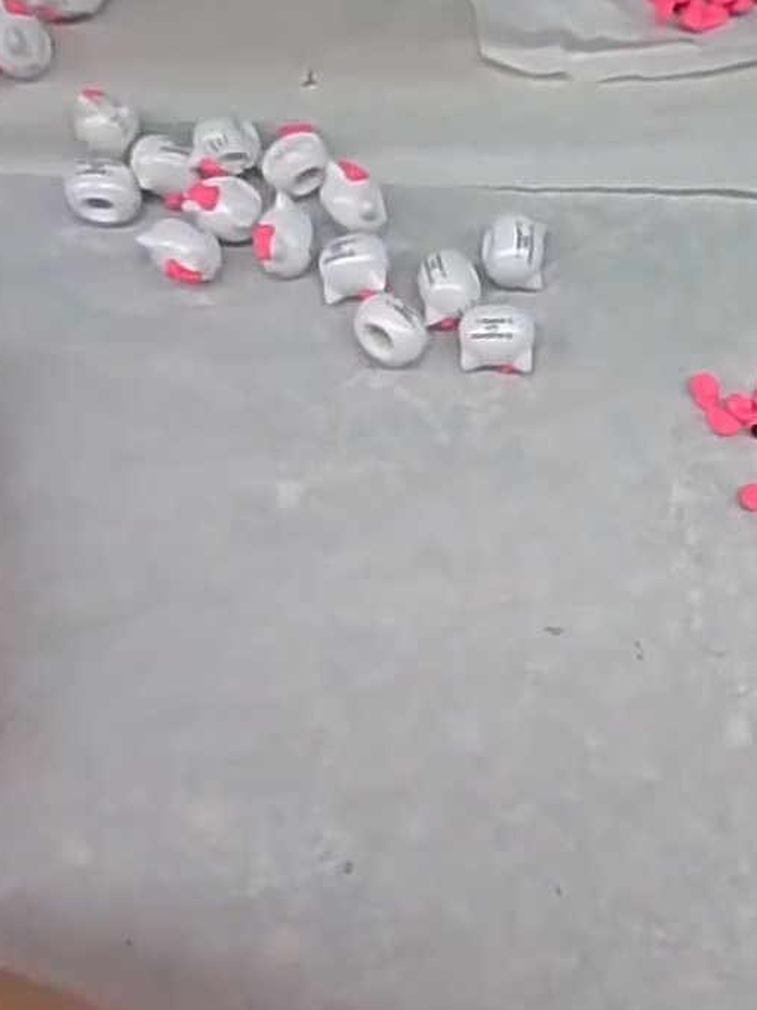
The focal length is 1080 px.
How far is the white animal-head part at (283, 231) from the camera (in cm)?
38.7
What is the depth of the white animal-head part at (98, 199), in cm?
39.1
